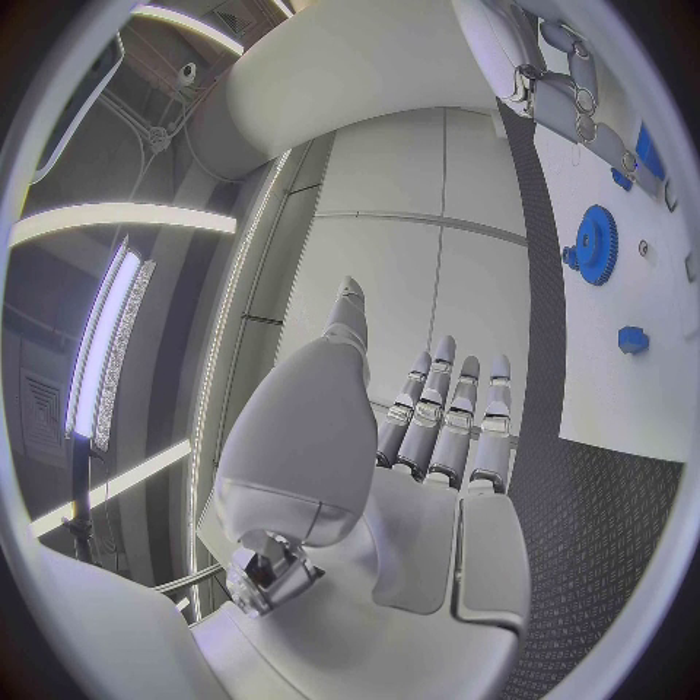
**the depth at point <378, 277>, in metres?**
Roughly 1.009 m from the viewpoint.

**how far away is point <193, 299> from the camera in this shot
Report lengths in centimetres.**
Point <193, 299> sits about 156.7 cm away.

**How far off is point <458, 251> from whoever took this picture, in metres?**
About 0.860 m from the camera.

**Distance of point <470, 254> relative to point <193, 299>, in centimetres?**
Close to 225.7 cm.

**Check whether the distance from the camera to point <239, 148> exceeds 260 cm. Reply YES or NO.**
NO

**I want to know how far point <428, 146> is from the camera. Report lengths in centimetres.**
The camera is 94.9 cm from point <428, 146>.

